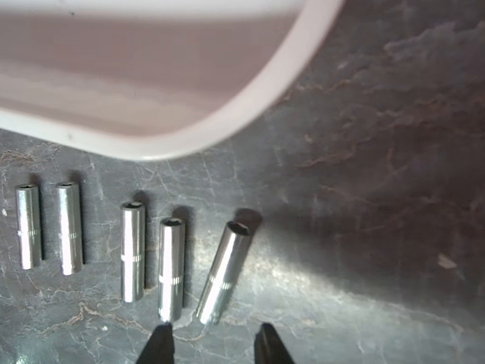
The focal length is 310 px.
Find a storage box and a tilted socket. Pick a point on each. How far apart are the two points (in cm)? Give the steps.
Storage box: pixel (299, 55), depth ~ 5.9 cm
Tilted socket: pixel (225, 273), depth ~ 13.6 cm
Offset across the image ~ 6.3 cm
Depth offset = 13.6 - 5.9 = 7.7 cm
Straight-line distance = sqrt(offset across the image**2 + depth offset**2) = sqrt(6.3**2 + 7.7**2) = 9.9 cm
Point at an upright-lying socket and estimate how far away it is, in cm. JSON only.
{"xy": [170, 270], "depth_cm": 14.6}
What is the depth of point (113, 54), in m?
0.15
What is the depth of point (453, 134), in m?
0.10
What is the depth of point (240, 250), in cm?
13.3
